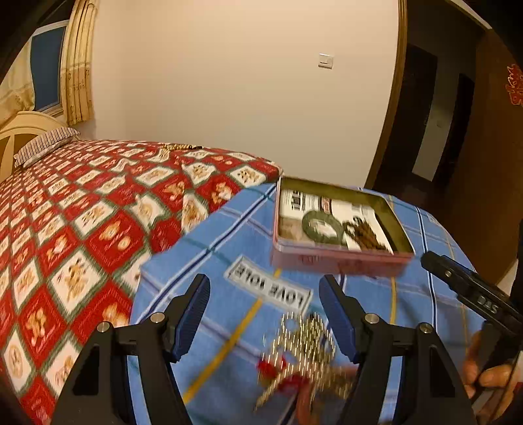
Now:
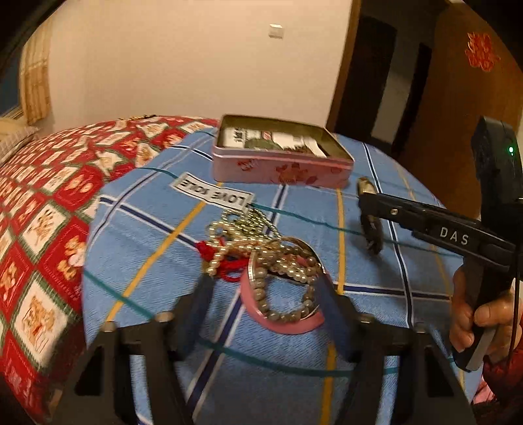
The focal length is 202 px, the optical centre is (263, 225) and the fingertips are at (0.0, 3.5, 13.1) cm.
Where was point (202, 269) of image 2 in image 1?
[260, 390]
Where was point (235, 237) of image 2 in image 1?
[295, 355]
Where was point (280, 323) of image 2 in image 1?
out of view
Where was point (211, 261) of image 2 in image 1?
[270, 386]
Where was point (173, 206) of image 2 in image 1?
[228, 305]
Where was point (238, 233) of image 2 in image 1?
[299, 353]
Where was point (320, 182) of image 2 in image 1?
[378, 273]
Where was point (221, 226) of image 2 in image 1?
[282, 342]
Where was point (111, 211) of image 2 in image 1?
[158, 301]
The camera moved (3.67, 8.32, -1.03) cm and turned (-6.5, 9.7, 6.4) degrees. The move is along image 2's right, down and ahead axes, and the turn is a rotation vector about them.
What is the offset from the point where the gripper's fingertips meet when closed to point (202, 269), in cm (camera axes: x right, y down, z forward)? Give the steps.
Same point in image 1: (260, 390)
Lens distortion: too large to triangulate
Depth by eye ~ 15.7 cm
Right of the camera ~ -5.0 cm
Down from the camera ~ 3.6 cm
Offset = (right, down, depth) - fingertips = (-5.0, 3.6, 15.7) - (0.0, 3.5, 13.1) = (-5.0, 0.1, 2.6) cm
Is that point where the fingertips would close? no
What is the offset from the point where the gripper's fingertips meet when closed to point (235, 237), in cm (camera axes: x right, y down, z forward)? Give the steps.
Same point in image 1: (295, 355)
Lens distortion: too large to triangulate
Depth by eye ~ 17.1 cm
Right of the camera = (x - centre x) * depth / focal length = (235 - 263) * 17.1 / 202 = -2.4 cm
Down from the camera = (y - centre y) * depth / focal length = (237 - 225) * 17.1 / 202 = 1.0 cm
Offset = (right, down, depth) - fingertips = (-2.4, 1.0, 17.1) - (0.0, 3.5, 13.1) = (-2.4, -2.5, 4.0) cm
Is that point where the fingertips would close? no
